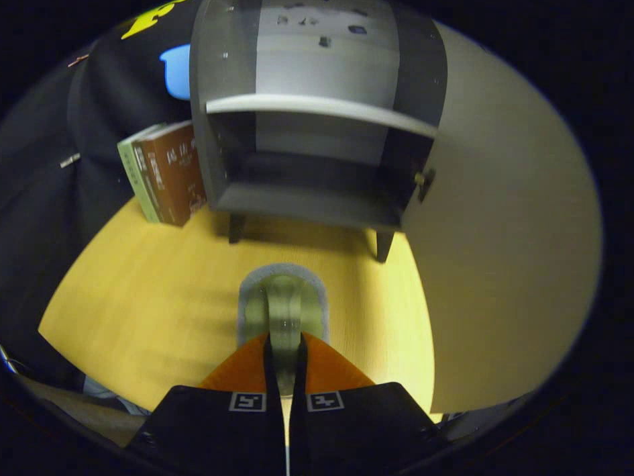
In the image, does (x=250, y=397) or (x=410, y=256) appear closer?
(x=250, y=397)

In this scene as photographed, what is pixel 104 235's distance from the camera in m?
0.416

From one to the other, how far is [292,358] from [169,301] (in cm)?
33.4

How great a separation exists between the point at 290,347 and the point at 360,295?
30.0 centimetres

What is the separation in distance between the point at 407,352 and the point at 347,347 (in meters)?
0.118

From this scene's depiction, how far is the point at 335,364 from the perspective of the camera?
3.95 inches

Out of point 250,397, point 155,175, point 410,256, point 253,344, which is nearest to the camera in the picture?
point 250,397

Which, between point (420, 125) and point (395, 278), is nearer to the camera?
point (420, 125)

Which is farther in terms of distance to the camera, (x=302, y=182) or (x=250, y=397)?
(x=302, y=182)

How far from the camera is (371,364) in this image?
305 millimetres

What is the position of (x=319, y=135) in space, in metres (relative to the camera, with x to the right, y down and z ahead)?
(0.014, -0.316, 0.533)

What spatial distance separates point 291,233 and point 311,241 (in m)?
0.052

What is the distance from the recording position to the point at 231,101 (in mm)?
233

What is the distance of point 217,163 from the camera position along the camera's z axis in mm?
317

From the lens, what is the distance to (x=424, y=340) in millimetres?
344

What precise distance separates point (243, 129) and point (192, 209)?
0.266m

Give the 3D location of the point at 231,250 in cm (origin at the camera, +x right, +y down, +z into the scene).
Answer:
(-18.1, 3.0, 43.9)

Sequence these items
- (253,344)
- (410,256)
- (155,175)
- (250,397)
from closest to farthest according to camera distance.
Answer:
1. (250,397)
2. (253,344)
3. (155,175)
4. (410,256)

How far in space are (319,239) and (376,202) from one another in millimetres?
158

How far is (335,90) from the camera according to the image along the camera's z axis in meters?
0.437

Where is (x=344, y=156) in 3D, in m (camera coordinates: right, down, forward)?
(0.083, -0.260, 0.577)

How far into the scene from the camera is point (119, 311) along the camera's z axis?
281mm

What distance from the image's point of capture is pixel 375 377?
28.6 cm
